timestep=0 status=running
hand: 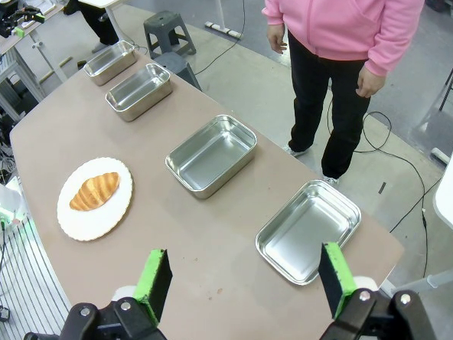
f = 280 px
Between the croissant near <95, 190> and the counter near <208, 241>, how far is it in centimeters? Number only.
29.5
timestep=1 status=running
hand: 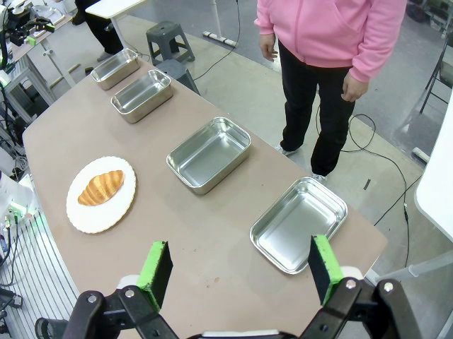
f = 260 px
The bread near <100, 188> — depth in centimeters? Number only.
59.1
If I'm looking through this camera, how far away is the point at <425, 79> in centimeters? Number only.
188.3
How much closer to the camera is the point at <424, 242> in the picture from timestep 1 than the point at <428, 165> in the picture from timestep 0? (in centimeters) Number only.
25.8
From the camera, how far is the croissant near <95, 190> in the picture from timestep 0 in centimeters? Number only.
59.7
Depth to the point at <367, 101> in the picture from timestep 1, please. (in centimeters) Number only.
182.1
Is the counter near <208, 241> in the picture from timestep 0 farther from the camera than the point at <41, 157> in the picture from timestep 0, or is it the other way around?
point at <41, 157> in the picture from timestep 0
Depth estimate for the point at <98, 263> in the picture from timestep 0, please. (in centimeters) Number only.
53.9
